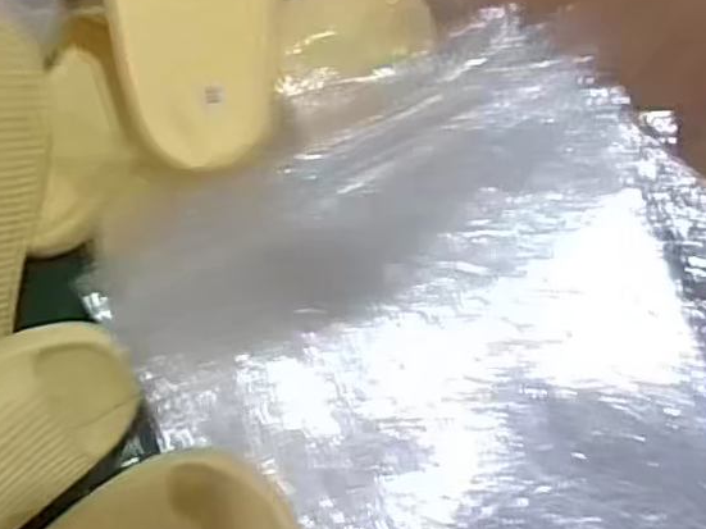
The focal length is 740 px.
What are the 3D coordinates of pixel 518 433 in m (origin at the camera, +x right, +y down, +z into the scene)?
(0.102, 0.104, 0.444)

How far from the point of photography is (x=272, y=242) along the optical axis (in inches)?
17.75

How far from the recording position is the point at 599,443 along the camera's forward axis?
1.446ft

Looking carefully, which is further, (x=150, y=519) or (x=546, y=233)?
(x=546, y=233)

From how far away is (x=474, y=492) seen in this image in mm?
435

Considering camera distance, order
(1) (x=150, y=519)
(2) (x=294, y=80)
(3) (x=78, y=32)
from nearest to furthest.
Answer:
(1) (x=150, y=519), (2) (x=294, y=80), (3) (x=78, y=32)

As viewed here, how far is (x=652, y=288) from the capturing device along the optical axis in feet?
1.502

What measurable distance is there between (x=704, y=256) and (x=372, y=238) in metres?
0.213

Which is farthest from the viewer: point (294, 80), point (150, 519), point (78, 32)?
point (78, 32)

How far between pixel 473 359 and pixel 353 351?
74 mm

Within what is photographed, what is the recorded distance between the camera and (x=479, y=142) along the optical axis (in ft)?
1.471

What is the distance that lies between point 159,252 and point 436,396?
0.185 m

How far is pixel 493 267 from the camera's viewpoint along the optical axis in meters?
0.452

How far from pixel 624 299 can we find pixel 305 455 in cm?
21.9

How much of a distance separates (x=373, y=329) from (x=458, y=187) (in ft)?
0.329

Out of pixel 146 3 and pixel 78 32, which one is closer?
pixel 146 3

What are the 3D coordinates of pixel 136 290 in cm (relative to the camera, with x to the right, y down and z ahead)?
(-12.6, 1.6, 44.3)

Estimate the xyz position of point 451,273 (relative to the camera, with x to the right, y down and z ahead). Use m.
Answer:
(0.061, 0.006, 0.451)

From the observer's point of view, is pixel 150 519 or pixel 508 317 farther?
pixel 508 317

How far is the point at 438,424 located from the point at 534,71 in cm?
22.0

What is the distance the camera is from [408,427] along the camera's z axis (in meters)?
0.441

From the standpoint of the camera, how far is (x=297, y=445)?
43.8 centimetres

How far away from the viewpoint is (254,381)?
44.5 centimetres
